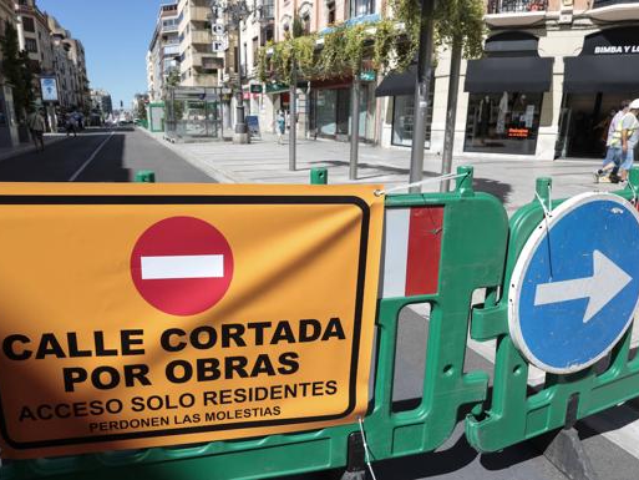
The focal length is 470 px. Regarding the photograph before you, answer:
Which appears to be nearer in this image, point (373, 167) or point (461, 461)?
point (461, 461)

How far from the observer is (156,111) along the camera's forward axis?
148ft

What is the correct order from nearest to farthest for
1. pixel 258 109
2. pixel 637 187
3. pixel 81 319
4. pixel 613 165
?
pixel 81 319 < pixel 637 187 < pixel 613 165 < pixel 258 109

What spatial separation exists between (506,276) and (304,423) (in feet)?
3.54

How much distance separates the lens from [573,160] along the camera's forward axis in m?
17.6

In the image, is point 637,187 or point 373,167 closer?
point 637,187

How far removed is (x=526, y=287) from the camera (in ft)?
6.69

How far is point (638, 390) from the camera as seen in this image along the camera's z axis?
2685 millimetres

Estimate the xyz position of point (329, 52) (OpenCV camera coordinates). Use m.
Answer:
(0.23, -4.50, 11.28)

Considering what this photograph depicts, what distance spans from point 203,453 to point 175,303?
64 centimetres

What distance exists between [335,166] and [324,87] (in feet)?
50.9

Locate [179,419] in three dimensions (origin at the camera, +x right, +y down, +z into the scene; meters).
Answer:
(-0.53, 0.69, 1.79)

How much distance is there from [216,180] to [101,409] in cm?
1116

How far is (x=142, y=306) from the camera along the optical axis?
165cm

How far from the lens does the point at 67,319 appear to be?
5.23ft

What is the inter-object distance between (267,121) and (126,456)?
132 feet

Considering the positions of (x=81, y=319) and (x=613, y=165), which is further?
(x=613, y=165)

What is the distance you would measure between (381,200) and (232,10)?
2754 centimetres

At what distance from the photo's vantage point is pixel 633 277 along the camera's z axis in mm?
2369

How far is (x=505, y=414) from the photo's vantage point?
7.28 ft

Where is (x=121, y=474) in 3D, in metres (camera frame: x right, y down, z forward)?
(-0.75, 0.89, 1.77)

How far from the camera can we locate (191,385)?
1774 millimetres

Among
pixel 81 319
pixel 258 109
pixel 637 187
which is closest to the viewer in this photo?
pixel 81 319
